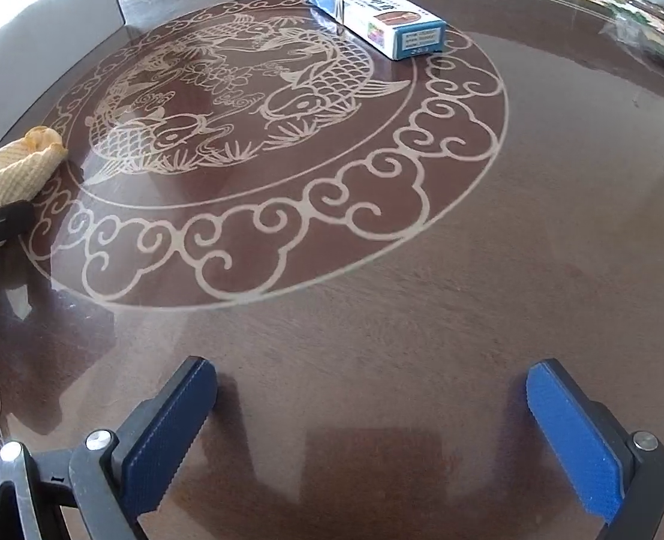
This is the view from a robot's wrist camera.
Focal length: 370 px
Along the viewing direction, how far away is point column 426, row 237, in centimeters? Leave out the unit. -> 13.8
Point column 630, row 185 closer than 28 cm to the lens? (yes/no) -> yes
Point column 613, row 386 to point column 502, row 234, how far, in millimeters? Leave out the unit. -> 75
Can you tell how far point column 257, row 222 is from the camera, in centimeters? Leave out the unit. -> 15.0
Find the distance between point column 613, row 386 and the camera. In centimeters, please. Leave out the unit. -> 10.0
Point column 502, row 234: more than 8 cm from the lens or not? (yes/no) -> yes
